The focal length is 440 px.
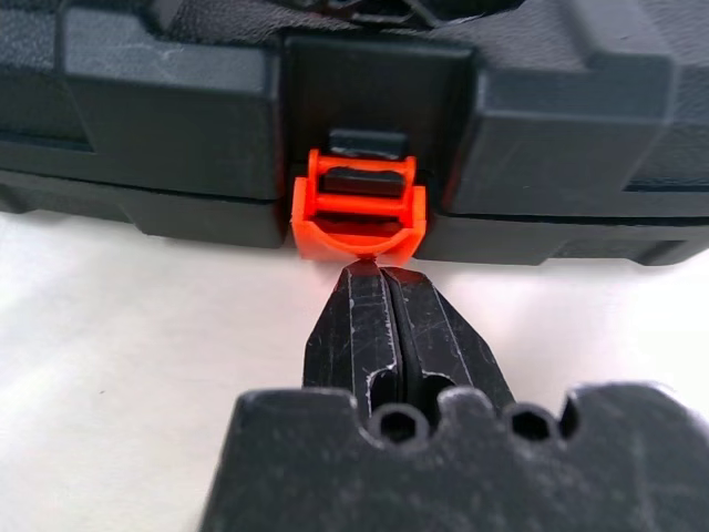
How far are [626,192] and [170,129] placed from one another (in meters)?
0.086

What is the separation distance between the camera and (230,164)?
0.085 m

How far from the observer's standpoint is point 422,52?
0.073 meters

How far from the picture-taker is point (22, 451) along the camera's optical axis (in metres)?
0.094

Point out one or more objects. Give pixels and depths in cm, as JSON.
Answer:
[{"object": "orange latch", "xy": [359, 204], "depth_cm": 8.6}]

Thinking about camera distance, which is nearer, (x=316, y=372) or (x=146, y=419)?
(x=316, y=372)

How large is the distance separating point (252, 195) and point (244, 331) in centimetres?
3.5

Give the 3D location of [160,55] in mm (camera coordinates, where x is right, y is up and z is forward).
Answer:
(-30, 32, 68)

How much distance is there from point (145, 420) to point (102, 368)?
0.056 ft

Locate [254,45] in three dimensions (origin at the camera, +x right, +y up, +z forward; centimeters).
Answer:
(-1.6, 3.5, 7.1)

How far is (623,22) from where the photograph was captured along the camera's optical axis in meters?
0.074

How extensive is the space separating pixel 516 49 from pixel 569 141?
0.70 inches

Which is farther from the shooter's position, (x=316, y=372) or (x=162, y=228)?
(x=162, y=228)

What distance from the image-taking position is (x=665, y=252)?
4.62 inches

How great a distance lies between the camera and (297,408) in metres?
0.054

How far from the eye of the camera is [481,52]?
0.072 metres

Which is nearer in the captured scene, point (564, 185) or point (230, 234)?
point (564, 185)

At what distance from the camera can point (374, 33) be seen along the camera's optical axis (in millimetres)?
73
